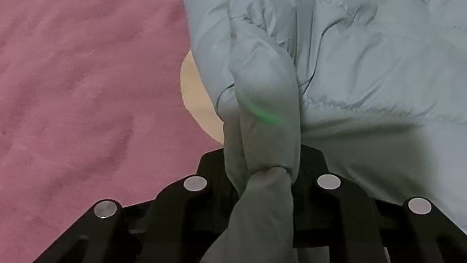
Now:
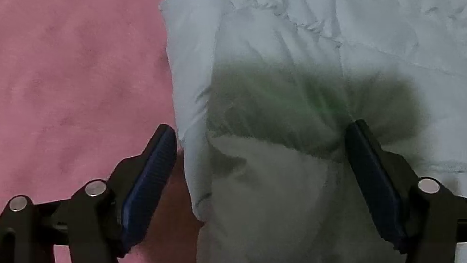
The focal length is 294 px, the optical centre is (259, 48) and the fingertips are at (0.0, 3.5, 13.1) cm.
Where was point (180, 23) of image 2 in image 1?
out of view
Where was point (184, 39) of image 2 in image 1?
out of view
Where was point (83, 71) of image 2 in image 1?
[102, 15]
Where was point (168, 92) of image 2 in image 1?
[173, 37]
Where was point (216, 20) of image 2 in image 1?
out of view
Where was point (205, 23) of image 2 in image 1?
out of view
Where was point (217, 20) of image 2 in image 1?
out of view
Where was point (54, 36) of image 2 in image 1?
out of view
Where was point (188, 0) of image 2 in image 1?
out of view
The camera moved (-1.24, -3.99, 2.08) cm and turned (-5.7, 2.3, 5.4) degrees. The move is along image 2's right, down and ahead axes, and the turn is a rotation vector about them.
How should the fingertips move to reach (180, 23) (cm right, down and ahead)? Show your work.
Same point in image 1: out of view, so can't triangulate
Estimated depth ≈ 14.5 cm
Right of the camera = (x - centre x) · depth / focal length = (180 - 259) · 14.5 / 294 = -3.9 cm
Down from the camera = (y - centre y) · depth / focal length = (23 - 48) · 14.5 / 294 = -1.2 cm
From the fingertips = (right, down, depth) - fingertips = (-3.9, -1.2, 14.5) - (0.0, 3.5, 13.1) = (-3.9, -4.7, 1.4) cm
Would closing now pinch that exact spot? no
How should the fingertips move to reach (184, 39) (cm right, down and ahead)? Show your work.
Same point in image 1: out of view, so can't triangulate
Estimated depth ≈ 14.0 cm
Right of the camera = (x - centre x) · depth / focal length = (184 - 259) · 14.0 / 294 = -3.6 cm
Down from the camera = (y - centre y) · depth / focal length = (39 - 48) · 14.0 / 294 = -0.4 cm
From the fingertips = (right, down, depth) - fingertips = (-3.6, -0.4, 14.0) - (0.0, 3.5, 13.1) = (-3.6, -3.9, 0.9) cm
Would closing now pinch that exact spot? no
